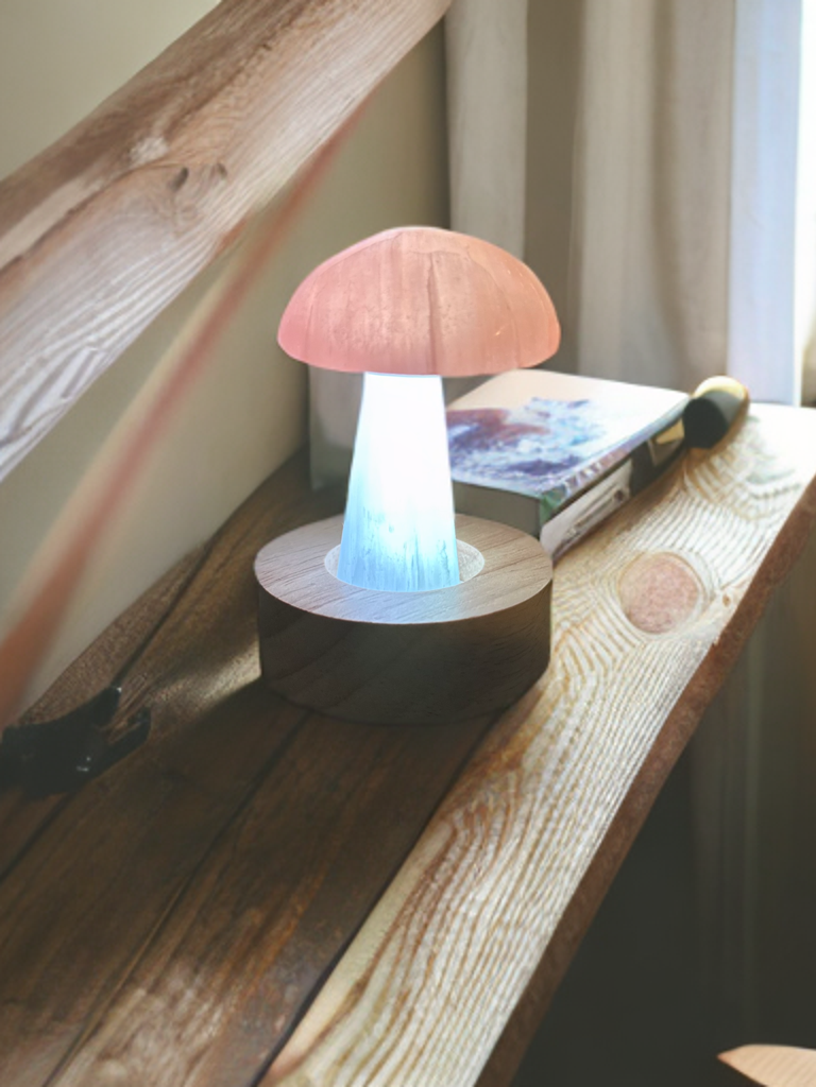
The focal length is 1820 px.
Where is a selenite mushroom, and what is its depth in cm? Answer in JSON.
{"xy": [405, 366], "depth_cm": 59.5}
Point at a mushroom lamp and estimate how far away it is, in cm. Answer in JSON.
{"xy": [400, 523], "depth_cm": 64.5}
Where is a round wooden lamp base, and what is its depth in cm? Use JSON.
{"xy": [405, 630], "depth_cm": 62.4}
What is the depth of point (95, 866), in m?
0.58
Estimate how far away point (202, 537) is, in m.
0.77
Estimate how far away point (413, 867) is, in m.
0.58
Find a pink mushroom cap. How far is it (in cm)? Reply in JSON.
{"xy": [421, 309], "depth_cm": 59.6}
